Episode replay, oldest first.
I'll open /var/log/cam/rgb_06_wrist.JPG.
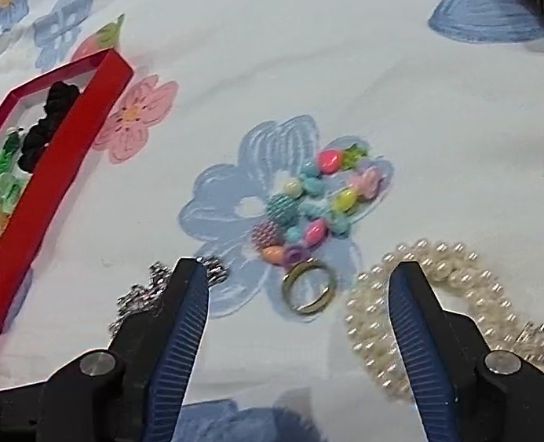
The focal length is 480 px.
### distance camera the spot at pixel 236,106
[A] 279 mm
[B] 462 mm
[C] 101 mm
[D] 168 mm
[A] 279 mm

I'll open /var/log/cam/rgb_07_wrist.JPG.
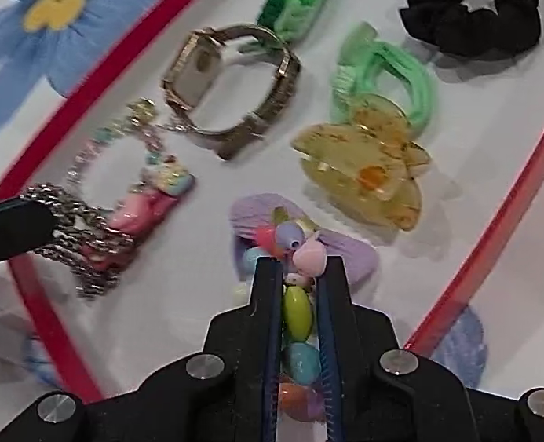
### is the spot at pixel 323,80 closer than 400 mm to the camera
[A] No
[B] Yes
[B] Yes

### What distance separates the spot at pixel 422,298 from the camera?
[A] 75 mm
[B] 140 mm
[B] 140 mm

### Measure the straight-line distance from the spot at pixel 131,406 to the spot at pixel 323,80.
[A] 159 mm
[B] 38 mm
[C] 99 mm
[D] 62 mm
[A] 159 mm

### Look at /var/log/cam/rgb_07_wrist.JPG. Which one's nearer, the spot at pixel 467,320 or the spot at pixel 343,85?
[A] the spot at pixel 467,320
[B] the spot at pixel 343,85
[A] the spot at pixel 467,320

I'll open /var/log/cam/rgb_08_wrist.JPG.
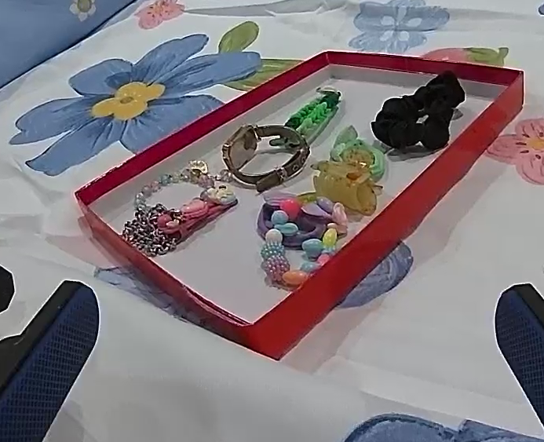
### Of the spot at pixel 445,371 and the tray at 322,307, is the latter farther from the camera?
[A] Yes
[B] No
[A] Yes

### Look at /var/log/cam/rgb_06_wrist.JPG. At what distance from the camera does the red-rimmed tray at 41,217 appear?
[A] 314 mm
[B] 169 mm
[A] 314 mm

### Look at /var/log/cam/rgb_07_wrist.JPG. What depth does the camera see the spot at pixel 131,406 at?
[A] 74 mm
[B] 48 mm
[A] 74 mm

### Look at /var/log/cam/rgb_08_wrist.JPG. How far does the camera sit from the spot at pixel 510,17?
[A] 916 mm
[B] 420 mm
[B] 420 mm

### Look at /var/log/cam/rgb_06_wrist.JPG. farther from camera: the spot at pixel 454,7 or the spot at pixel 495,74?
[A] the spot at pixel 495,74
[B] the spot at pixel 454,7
[B] the spot at pixel 454,7

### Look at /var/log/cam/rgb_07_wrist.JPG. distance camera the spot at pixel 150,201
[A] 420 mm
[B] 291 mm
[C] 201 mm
[C] 201 mm

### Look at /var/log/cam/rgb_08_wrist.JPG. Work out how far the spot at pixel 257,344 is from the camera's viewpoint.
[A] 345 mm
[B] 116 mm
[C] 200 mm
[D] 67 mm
[C] 200 mm

